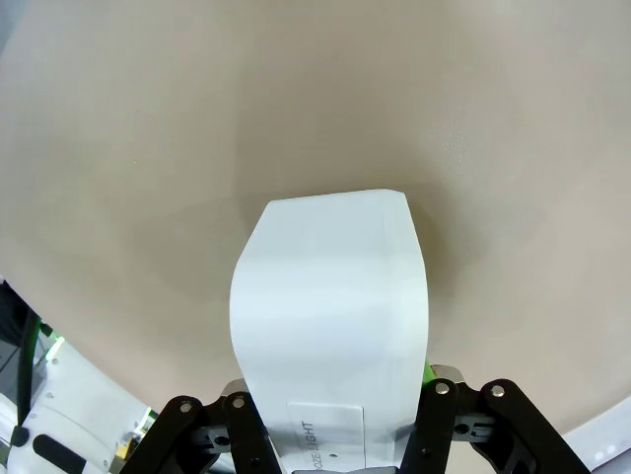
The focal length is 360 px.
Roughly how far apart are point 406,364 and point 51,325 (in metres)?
0.25

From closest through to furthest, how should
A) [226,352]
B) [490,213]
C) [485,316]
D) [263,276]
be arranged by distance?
[263,276] → [490,213] → [485,316] → [226,352]

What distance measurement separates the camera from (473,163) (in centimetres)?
12.5

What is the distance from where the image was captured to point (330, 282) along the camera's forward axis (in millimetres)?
80

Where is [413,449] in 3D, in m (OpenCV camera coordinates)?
(0.024, 0.052, 0.077)

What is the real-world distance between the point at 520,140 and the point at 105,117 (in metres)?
0.17

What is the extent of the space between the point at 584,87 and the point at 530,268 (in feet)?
0.28

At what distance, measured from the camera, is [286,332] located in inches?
3.15

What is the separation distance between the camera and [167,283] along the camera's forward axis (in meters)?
0.17

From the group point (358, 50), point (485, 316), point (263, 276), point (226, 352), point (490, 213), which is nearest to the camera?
point (263, 276)

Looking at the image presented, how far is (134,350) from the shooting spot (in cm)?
20.4

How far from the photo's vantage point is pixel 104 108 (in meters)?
0.12

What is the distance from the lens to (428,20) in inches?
3.96

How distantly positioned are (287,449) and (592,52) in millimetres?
182

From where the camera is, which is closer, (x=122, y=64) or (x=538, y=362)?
(x=122, y=64)

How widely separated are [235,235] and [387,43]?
9.8 centimetres

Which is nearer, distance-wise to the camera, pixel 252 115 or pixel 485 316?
pixel 252 115

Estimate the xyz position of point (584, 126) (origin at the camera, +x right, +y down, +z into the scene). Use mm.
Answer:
(108, -47, 110)

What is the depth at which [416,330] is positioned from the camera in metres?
0.08

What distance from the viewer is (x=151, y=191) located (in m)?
0.14

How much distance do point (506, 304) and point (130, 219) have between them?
0.19 metres

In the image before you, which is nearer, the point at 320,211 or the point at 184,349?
the point at 320,211

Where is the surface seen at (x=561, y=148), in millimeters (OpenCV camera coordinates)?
(99, -38, 117)
